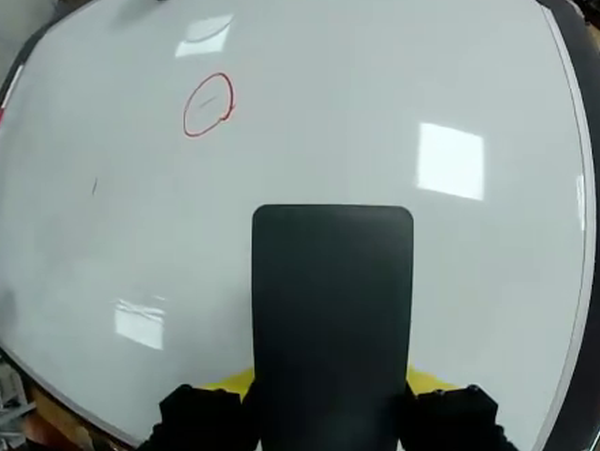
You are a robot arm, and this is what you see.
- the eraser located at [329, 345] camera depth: 7.9cm.
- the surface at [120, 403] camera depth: 19.2cm.
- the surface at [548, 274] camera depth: 15.7cm.
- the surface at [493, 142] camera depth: 17.4cm.
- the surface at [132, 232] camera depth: 20.4cm.
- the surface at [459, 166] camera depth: 17.6cm.
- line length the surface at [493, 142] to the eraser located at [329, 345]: 19.4cm.
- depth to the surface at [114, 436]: 19.0cm.
